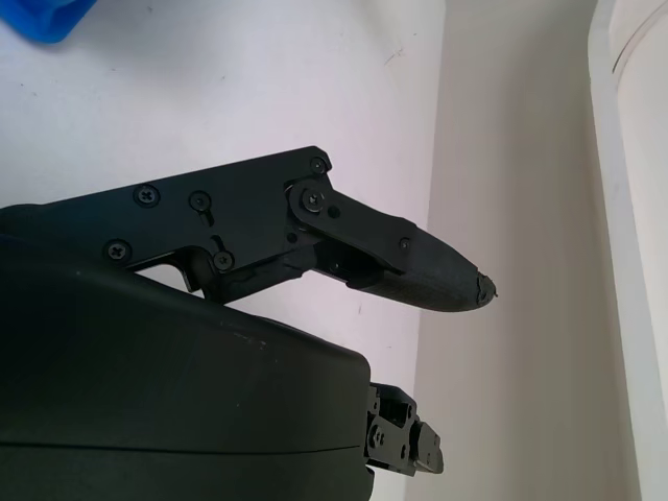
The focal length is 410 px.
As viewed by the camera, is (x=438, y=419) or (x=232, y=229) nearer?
(x=232, y=229)

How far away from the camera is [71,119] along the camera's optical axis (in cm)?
17.1

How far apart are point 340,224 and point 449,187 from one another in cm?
53.8

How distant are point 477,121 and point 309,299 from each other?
0.427 meters

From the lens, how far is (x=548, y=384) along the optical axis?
47.9 cm

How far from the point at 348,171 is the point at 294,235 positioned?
0.314 m

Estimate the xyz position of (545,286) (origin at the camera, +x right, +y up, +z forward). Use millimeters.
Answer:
(255, -44, 513)

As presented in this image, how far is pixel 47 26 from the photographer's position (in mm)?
153

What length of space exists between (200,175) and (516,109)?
2.057 feet

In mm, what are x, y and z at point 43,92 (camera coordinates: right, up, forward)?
(-119, 63, 162)

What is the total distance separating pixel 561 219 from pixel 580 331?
0.476 feet

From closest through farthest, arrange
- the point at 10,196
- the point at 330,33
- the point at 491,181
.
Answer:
1. the point at 10,196
2. the point at 330,33
3. the point at 491,181

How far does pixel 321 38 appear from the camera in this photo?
1.190 feet

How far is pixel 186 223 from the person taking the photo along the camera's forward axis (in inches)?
2.84

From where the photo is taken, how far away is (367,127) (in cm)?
43.2

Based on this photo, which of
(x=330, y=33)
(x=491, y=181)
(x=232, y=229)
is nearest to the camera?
(x=232, y=229)

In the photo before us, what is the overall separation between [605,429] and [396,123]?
0.418 metres

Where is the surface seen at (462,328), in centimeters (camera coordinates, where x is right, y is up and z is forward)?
(15.6, -10.0, 53.3)

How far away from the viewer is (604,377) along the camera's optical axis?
0.459 m

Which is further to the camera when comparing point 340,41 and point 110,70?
point 340,41

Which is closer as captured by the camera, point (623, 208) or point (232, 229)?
point (232, 229)

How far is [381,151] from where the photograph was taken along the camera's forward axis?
458 millimetres

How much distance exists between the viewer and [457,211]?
1.906 ft
